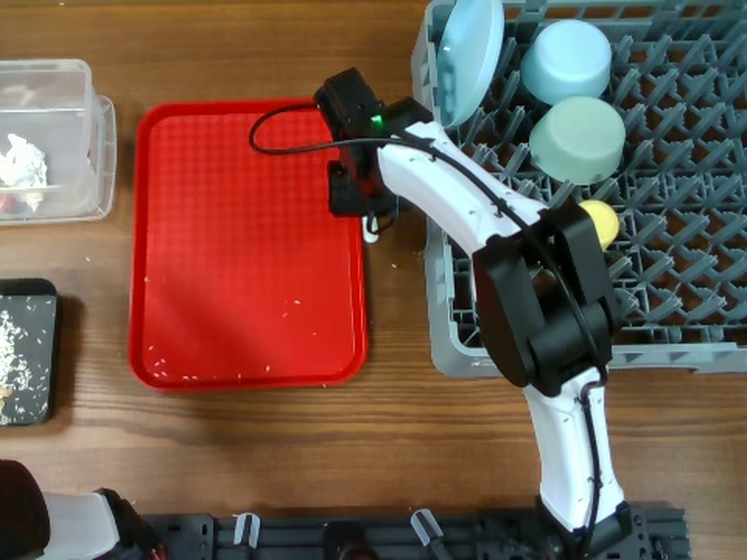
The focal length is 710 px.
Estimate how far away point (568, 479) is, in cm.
63.4
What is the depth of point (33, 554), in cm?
44.9
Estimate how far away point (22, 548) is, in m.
0.439
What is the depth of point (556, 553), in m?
0.693
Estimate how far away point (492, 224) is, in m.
0.546
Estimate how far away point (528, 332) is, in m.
0.531
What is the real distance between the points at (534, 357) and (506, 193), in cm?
13.1
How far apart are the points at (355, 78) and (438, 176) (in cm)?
19.9
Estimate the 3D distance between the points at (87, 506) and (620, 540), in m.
0.509
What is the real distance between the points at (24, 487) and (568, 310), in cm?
41.0
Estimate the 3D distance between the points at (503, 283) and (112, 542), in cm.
42.7
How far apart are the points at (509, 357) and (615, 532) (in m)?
0.261
